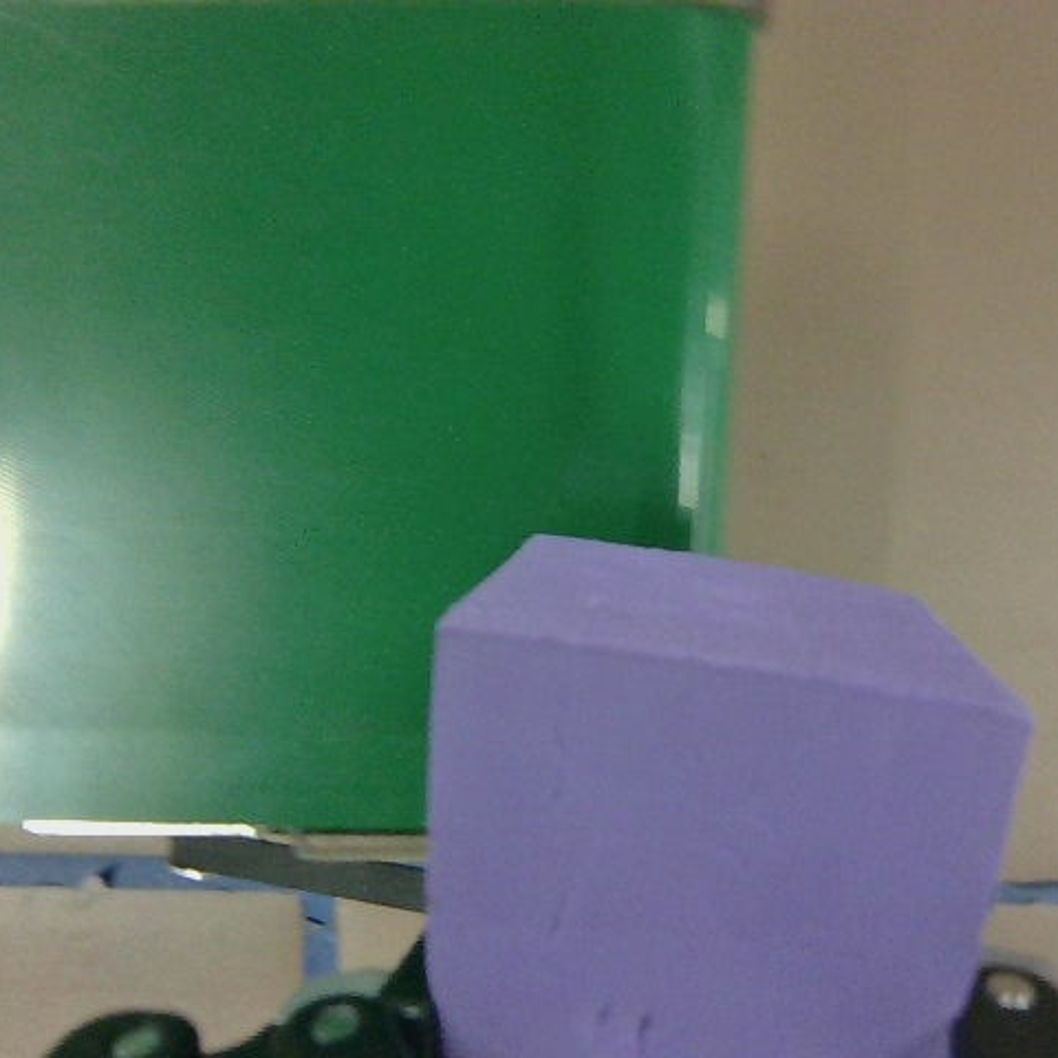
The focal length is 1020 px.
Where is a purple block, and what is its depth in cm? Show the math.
Location: (728, 781)
Endpoints: (430, 796), (1010, 809)
Apparent size = √((1010 − 430)² + (809 − 796)²) = 580 px
Actual size ≈ 6.0 cm
Depth = focal length × actual size ÷ apparent size = 1020 × 6.0 ÷ 580 = 10.6 cm
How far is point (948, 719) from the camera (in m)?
0.101
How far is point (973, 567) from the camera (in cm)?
25.8
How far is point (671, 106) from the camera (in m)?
0.174
